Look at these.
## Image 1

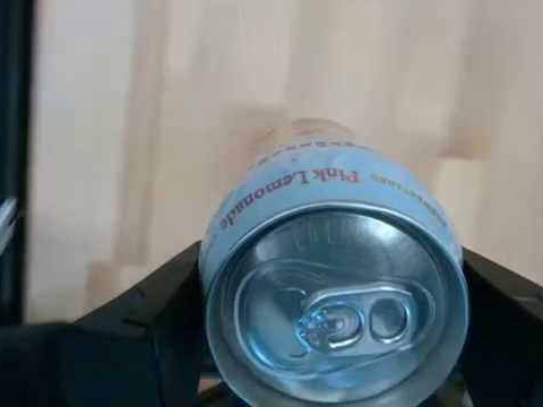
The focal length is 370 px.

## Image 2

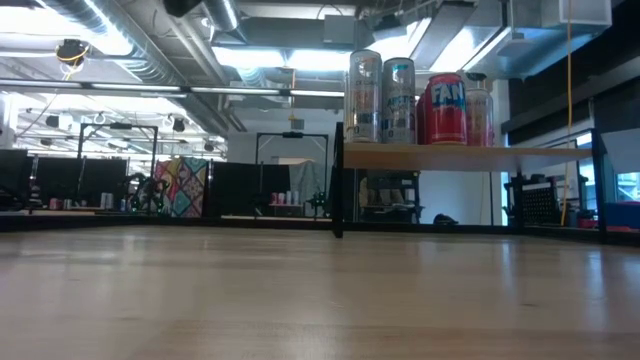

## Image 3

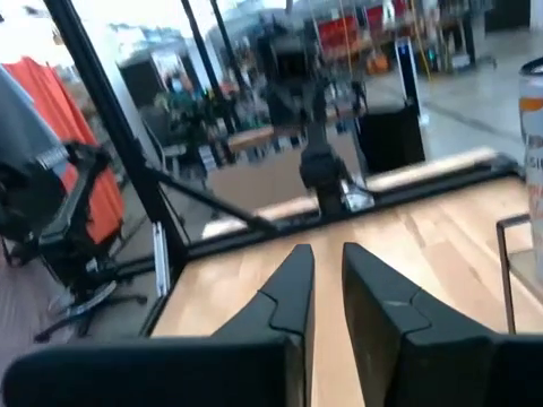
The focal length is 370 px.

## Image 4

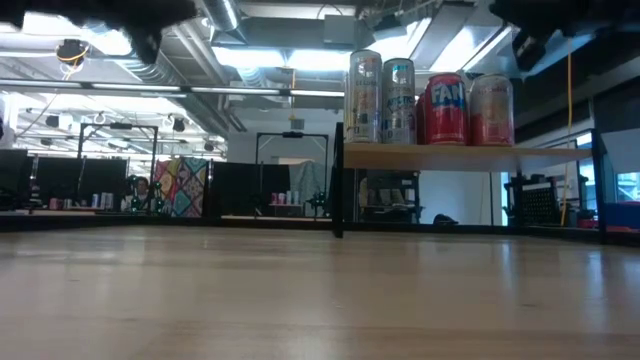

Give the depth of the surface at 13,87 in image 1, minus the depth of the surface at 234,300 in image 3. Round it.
-36 centimetres
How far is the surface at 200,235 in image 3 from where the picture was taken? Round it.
87 centimetres
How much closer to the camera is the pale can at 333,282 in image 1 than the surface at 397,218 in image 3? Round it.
63 centimetres
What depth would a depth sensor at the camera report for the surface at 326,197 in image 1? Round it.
8 centimetres
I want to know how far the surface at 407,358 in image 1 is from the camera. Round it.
8 centimetres
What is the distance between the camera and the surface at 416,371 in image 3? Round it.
6 centimetres
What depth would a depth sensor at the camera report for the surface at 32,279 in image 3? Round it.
253 centimetres
